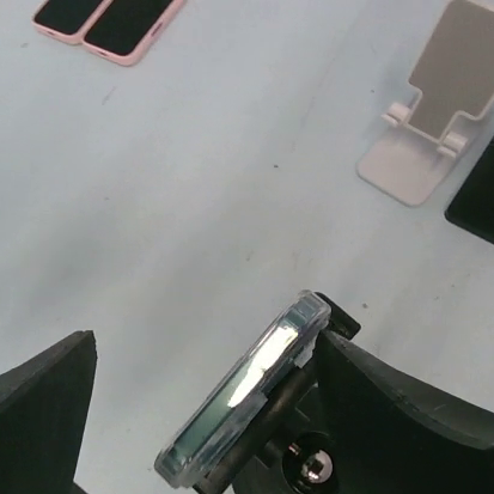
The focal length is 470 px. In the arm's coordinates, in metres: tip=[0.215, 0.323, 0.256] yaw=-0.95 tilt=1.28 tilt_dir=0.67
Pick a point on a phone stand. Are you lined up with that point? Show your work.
Phone stand: pixel (474, 48)
Going straight down, the gripper lands at: (265, 423)
Gap right in the picture ~ 0.168 m
Gap up in the picture ~ 0.236 m
Picture right, in the arm's axes = (cos(yaw), sin(yaw)) = (cos(-0.95), sin(-0.95)) = (0.582, -0.813)
Picture up, in the arm's axes = (-sin(yaw), cos(yaw)) = (0.813, 0.582)
Move = gap right * picture right + gap up * picture up = 0.168 * (0.582, -0.813) + 0.236 * (0.813, 0.582) = (0.290, 0.001) m
New position = tip + move = (0.215, 0.323) + (0.290, 0.001) = (0.505, 0.324) m
Length of the move = sqrt(0.290**2 + 0.001**2) = 0.290 m
Lined up (within 0.02 m)? 0.290 >= 0.02, so no
